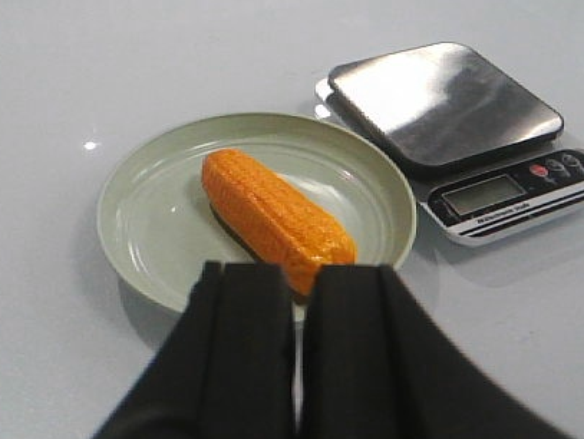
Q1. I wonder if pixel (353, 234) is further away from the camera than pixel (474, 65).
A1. No

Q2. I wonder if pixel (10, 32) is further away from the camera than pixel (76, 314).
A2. Yes

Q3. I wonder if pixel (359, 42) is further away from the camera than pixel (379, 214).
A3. Yes

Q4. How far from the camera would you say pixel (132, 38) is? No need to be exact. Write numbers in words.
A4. Sixty-five centimetres

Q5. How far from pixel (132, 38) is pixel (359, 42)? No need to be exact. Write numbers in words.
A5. Twenty-one centimetres

